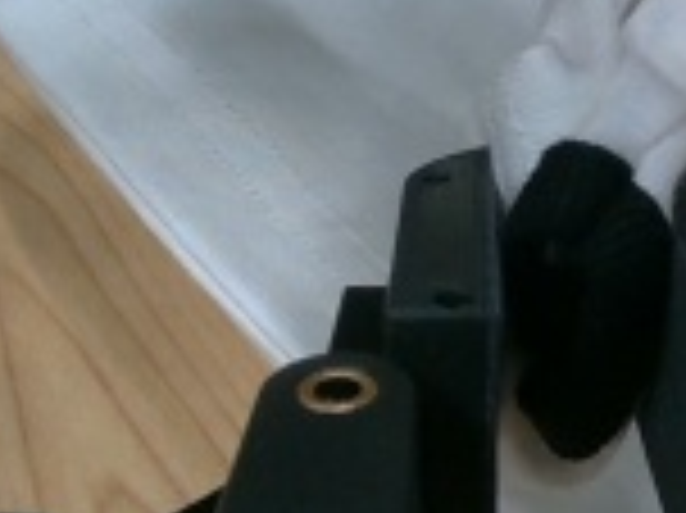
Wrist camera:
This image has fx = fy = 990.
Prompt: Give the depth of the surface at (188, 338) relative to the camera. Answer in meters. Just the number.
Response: 0.163

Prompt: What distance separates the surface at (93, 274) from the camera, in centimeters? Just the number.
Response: 17.5

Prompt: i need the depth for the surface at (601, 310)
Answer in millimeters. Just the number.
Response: 87

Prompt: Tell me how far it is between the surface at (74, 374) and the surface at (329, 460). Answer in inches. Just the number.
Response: 4.3

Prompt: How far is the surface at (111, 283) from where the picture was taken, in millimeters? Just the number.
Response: 173

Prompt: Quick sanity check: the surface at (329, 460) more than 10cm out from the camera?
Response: Nope

